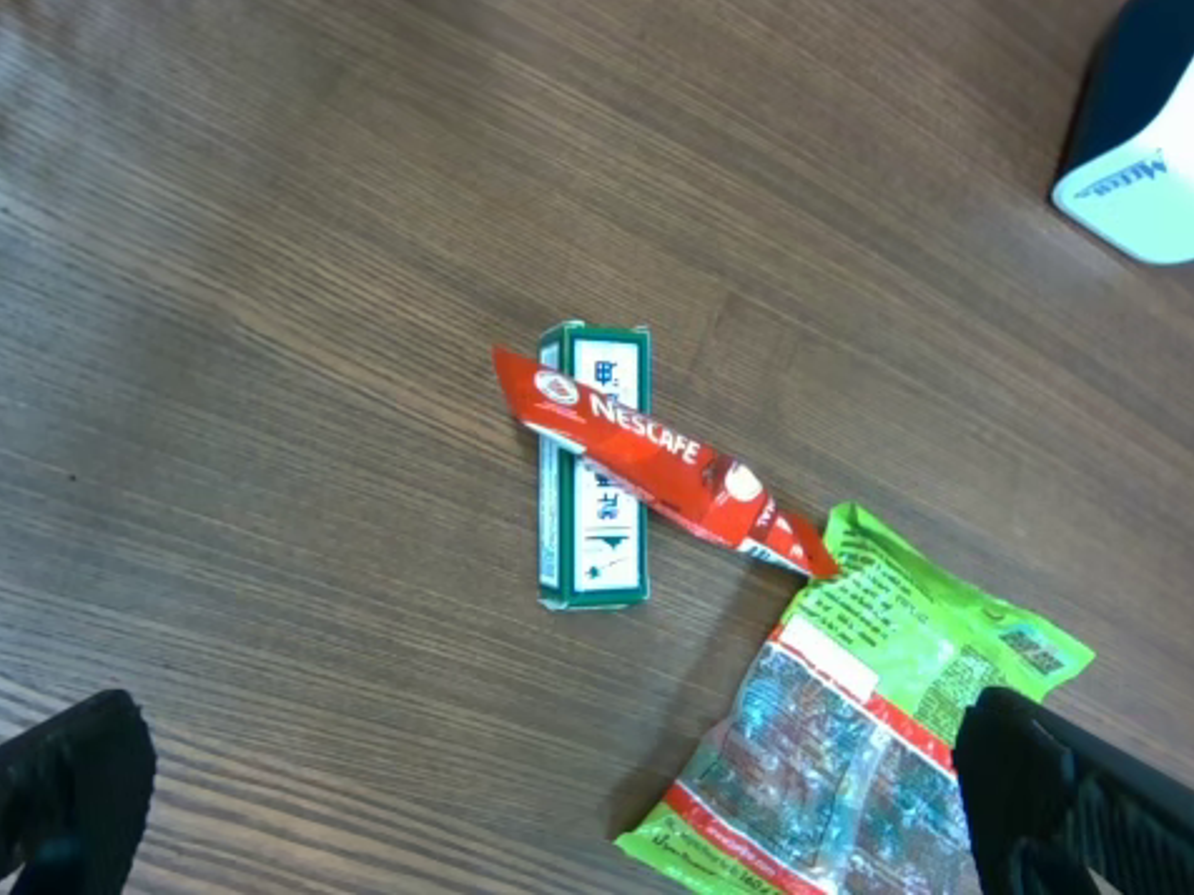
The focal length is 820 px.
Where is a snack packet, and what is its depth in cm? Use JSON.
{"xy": [811, 806], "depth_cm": 30.7}
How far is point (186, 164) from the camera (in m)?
0.261
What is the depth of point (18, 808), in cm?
7.3
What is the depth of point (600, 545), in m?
0.272
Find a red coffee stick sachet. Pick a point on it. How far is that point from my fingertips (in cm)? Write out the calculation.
Where the fingertips would meet: pixel (551, 734), depth ≈ 9.5 cm
Red coffee stick sachet: pixel (676, 472), depth ≈ 28.0 cm
Ahead = object depth - fingertip depth = 28.0 - 9.5 = 18.5 cm
Right of the fingertips ≈ 4.1 cm
Down from the fingertips ≈ -2.5 cm
Distance = √(ahead² + right² + down²) = √(18.5² + 4.1² + (-2.5)²) = 19.1 cm
